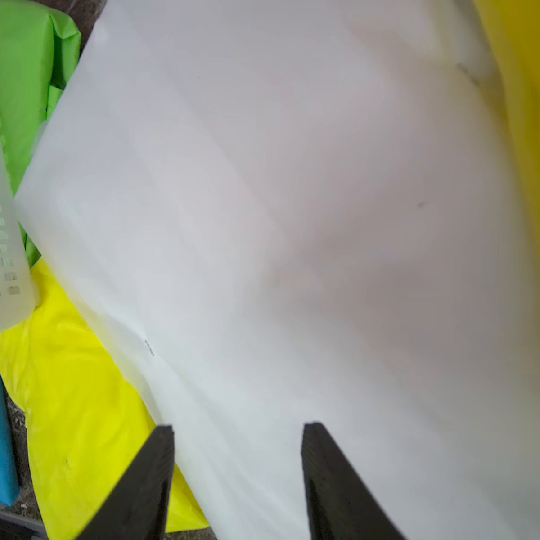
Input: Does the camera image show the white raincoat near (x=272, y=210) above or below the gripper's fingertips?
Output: above
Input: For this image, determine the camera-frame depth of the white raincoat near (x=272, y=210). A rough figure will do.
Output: ~14 cm
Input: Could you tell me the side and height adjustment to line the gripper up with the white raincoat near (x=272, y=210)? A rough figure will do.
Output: 2 cm to the right, then 5 cm up
